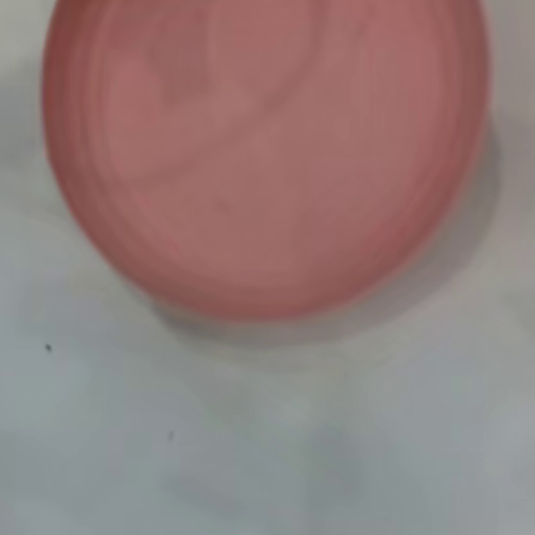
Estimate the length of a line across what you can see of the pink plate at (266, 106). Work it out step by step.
True size ≈ 20.6 cm
Opposite edges: (46, 130), (483, 130)
Size in the image = 483 - 46 = 437 px
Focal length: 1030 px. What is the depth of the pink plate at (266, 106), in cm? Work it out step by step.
Distance from the camera = focal length × true size / size in the image = 1030 × 20.6 / 437 = 48.6 cm
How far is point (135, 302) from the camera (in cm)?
53.0
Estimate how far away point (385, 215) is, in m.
0.475
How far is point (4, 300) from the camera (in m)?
0.560
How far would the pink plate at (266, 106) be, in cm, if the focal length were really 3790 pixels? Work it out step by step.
Distance from the camera = focal length × true size / size in the image = 3790 × 20.6 / 437 = 178.7 cm
